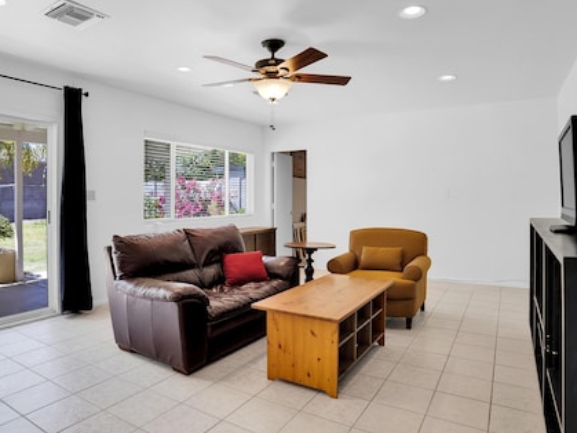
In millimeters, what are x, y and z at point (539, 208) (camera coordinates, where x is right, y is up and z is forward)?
(3271, 108, 5861)

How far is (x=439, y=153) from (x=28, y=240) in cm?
569

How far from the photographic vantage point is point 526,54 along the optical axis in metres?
4.02

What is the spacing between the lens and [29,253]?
4.87m

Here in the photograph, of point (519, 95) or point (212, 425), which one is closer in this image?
point (212, 425)

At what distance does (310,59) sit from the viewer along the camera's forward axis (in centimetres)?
297

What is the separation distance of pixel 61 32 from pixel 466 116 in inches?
207

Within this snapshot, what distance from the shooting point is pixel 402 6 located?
2914mm

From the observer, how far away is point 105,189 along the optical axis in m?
4.70

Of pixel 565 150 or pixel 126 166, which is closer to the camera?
pixel 565 150

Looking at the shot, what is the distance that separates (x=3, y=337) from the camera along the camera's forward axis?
11.7 feet

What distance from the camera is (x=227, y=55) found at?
3.75m

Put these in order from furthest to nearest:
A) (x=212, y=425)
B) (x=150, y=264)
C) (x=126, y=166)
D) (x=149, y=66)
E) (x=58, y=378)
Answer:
(x=126, y=166)
(x=149, y=66)
(x=150, y=264)
(x=58, y=378)
(x=212, y=425)

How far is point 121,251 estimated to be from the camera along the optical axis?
130 inches

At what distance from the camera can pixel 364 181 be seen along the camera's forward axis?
22.5ft

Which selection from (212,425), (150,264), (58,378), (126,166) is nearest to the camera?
(212,425)

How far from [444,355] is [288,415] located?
5.23 feet

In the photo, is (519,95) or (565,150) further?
(519,95)

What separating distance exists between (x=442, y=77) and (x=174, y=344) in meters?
3.92

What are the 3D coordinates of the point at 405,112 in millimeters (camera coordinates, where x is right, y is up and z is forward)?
(1747, 1583, 6503)

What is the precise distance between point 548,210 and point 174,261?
4915 mm

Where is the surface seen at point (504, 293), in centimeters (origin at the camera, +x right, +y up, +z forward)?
(272, -97, 564)

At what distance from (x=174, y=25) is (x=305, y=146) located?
443 centimetres
